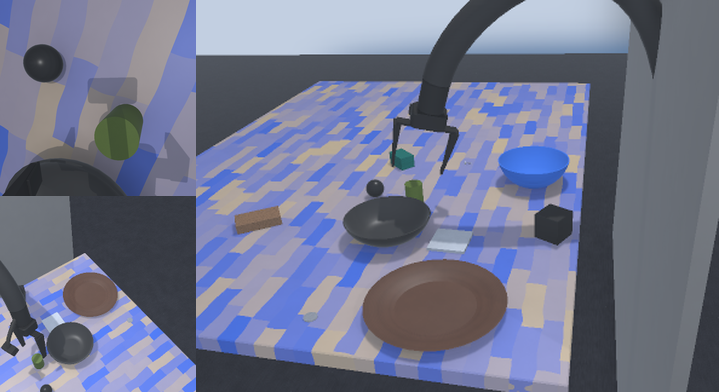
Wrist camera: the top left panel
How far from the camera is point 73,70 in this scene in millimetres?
207

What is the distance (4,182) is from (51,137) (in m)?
0.127

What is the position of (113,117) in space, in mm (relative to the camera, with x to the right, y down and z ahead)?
(13, 16, 140)

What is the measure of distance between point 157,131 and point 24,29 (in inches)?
8.20

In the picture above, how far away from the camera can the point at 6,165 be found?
0.269 m

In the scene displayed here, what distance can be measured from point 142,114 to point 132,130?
56 millimetres

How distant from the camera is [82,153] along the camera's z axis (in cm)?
22.1

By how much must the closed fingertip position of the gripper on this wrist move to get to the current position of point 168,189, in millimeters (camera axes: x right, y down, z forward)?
(68, 61, 86)

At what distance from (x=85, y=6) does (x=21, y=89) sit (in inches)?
5.47

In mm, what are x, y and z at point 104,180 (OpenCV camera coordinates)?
(7, 81, 163)

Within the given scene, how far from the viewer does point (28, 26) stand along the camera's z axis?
0.217 meters

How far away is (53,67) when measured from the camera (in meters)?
0.180

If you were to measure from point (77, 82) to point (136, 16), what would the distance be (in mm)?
101

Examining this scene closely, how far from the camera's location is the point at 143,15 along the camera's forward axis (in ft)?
0.564

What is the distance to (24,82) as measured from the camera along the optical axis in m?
0.232

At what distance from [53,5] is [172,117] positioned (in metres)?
0.190

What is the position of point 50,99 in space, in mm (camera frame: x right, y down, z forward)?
(-63, 2, 224)

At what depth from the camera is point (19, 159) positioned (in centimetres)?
25.8

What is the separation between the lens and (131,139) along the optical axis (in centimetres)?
13.9
